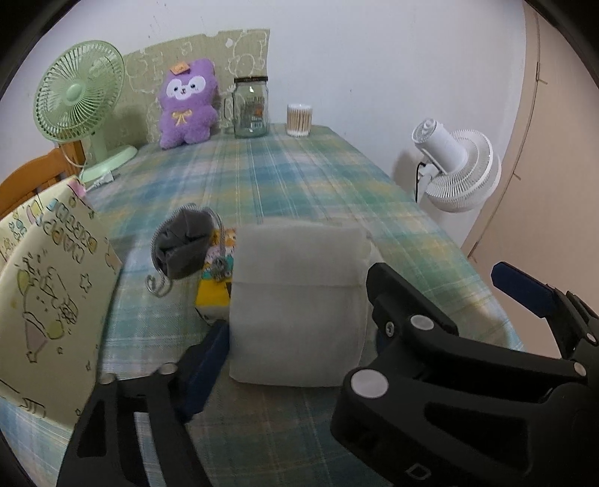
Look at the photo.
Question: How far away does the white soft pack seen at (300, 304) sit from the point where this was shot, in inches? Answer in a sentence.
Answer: The camera sees the white soft pack seen at (300, 304) at a depth of 4.2 in.

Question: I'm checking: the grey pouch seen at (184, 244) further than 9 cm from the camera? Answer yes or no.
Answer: Yes

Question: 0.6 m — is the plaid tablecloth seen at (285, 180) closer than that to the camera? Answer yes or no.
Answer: Yes

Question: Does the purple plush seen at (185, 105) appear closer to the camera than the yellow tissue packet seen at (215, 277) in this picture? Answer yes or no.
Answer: No

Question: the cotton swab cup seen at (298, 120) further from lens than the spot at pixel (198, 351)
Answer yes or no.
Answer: Yes

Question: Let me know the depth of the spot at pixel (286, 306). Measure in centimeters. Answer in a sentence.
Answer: Relative to the camera, the spot at pixel (286, 306) sits at a depth of 10.8 cm.

